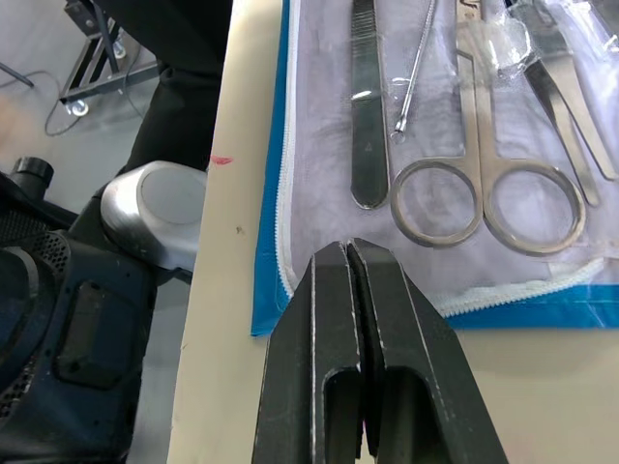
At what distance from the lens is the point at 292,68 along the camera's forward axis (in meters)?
0.146

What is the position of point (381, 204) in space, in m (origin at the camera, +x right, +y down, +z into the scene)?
(0.021, -0.007, 0.108)

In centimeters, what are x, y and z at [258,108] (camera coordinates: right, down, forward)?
(-2.0, -4.8, 15.0)

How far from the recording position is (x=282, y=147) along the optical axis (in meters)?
0.134

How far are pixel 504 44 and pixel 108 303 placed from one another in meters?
0.246

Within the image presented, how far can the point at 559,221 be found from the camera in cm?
9.3

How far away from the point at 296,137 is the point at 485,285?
2.93 inches

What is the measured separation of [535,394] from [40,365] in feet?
0.727

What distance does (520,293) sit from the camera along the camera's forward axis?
87 mm

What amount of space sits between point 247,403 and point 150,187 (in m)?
0.240

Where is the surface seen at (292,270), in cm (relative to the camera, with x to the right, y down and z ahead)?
(-0.5, 1.2, 10.5)

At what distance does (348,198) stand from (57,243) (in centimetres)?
21.2

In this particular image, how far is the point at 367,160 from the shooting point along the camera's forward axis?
0.115m

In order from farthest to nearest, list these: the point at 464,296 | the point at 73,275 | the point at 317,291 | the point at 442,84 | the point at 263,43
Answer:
the point at 73,275
the point at 263,43
the point at 442,84
the point at 464,296
the point at 317,291

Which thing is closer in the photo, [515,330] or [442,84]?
[515,330]

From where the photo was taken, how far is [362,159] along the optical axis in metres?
0.116

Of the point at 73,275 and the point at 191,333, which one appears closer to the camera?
the point at 191,333

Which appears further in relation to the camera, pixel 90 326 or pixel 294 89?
pixel 90 326

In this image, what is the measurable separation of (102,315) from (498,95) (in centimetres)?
23.5

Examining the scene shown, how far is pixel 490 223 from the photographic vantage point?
9.8 cm

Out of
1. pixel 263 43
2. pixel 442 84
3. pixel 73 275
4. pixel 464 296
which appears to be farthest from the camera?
pixel 73 275

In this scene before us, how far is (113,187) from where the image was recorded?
0.303 metres

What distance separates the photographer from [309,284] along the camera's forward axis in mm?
76
